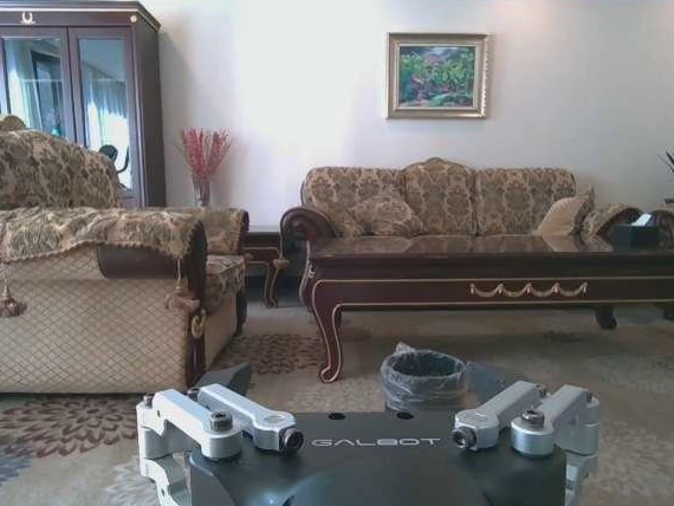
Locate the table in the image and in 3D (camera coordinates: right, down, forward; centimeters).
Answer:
(512,277), at (66.9, 9.3, 177.1)

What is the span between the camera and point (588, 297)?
5.870ft

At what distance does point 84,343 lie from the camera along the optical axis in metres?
1.548

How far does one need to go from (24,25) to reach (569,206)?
3.918 m

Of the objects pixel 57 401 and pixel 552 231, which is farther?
pixel 552 231

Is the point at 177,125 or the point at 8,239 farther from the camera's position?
the point at 177,125

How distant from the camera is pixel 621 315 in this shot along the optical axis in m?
2.768

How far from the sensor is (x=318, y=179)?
3486 mm

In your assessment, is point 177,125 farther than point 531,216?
Yes

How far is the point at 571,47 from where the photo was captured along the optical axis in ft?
12.085

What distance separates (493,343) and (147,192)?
258.1 cm

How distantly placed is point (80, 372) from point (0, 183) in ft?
2.216

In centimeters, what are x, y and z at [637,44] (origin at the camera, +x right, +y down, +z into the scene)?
(237.0, -164.5, 368.4)

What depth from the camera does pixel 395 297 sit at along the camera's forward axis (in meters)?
1.773

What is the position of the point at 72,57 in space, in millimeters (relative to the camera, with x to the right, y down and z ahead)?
(-1833, -1358, 3239)

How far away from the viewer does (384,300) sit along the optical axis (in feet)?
5.820

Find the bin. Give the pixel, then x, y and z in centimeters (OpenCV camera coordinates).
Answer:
[423,381], at (21.8, 32.1, 115.7)

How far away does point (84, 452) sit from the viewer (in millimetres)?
1293

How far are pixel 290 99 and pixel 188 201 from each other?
3.767ft
